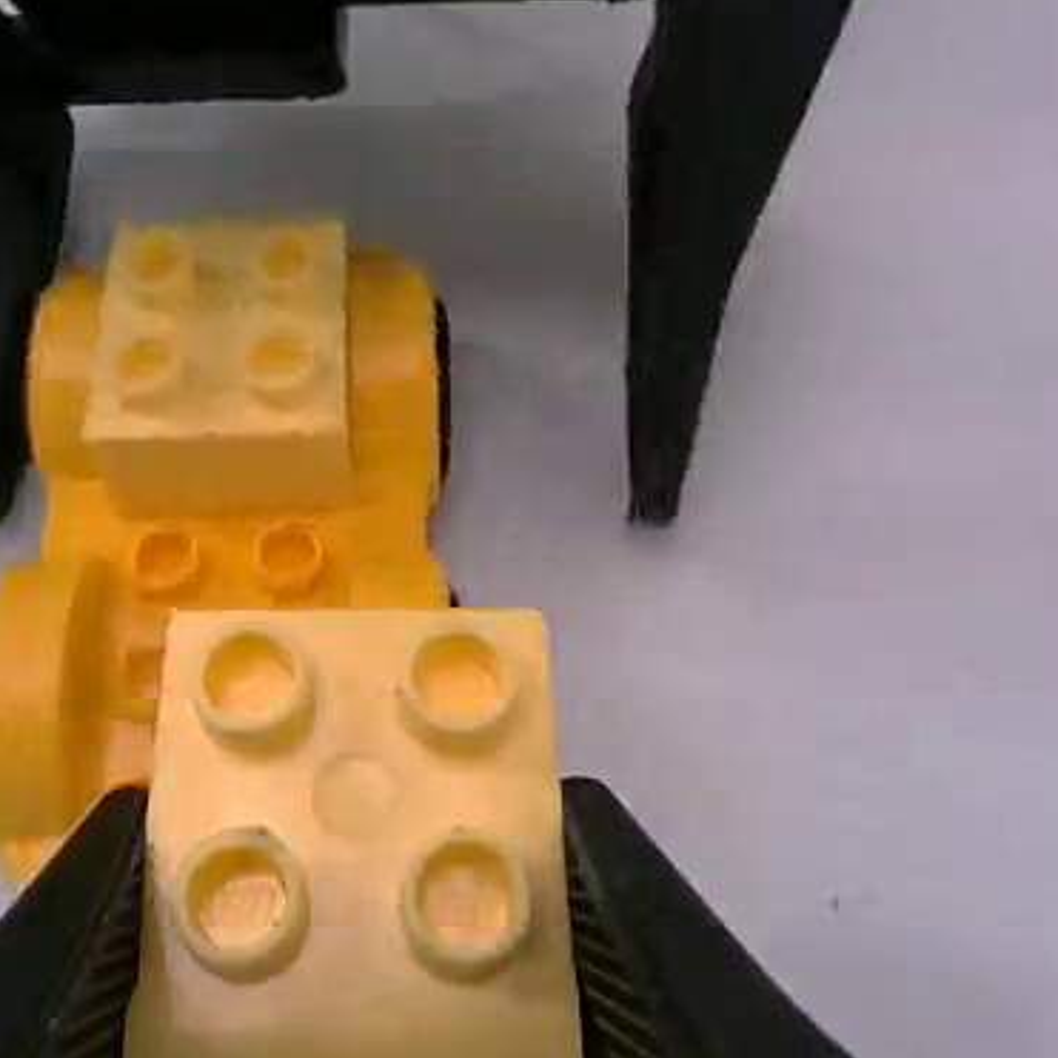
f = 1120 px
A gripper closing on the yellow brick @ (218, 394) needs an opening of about 33 millimeters.
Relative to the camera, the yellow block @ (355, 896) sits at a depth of 80 millimeters.
